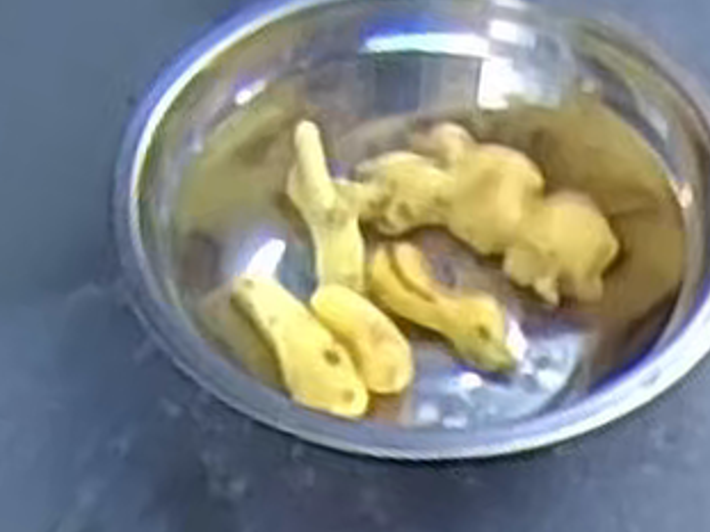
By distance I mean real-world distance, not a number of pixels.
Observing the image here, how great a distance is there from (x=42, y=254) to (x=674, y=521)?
0.20m

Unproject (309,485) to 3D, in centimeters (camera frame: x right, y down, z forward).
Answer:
(-1.3, 6.0, 50.3)

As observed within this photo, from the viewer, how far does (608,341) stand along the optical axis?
1.791 feet

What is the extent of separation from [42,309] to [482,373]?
0.13 metres

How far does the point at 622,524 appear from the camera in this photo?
0.50 meters

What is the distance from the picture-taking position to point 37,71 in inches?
23.93

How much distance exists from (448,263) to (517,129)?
0.174 feet

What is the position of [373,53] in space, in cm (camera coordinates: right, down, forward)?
(0.6, -6.5, 55.4)

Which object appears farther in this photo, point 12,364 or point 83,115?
point 83,115

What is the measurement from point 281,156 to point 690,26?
152 mm

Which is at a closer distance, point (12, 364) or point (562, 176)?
point (12, 364)

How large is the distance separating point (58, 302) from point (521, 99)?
0.16 meters

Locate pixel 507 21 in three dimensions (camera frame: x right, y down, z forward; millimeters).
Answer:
(46, -74, 544)

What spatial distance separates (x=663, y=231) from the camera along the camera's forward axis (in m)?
0.55

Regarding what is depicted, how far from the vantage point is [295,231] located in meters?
0.56

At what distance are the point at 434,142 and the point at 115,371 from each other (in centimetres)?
12.3

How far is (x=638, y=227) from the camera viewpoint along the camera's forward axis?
54.7 centimetres

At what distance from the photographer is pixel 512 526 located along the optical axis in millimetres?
495

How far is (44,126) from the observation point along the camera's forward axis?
0.60 metres

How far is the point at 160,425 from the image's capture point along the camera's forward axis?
0.52 metres
